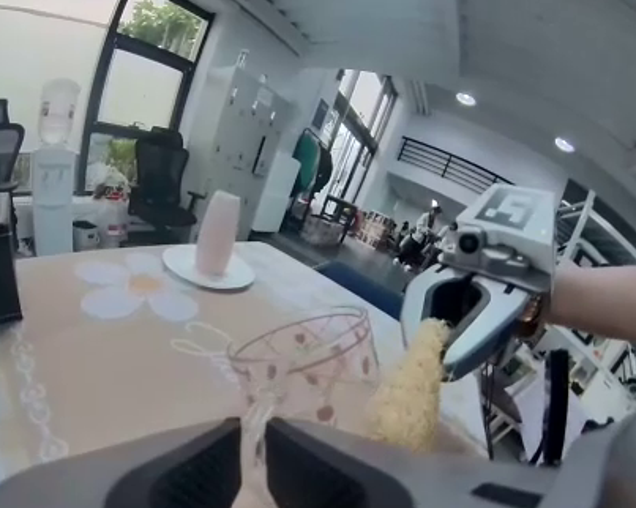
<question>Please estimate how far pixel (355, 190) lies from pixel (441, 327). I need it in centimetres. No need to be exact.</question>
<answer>523 centimetres</answer>
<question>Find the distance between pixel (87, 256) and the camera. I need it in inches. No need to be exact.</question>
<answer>10 inches</answer>
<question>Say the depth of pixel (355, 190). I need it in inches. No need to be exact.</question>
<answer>202 inches</answer>
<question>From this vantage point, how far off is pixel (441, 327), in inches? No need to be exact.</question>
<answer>6 inches</answer>
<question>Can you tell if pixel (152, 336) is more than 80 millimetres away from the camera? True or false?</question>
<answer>true</answer>
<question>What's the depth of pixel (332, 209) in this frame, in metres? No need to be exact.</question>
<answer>4.10 metres</answer>
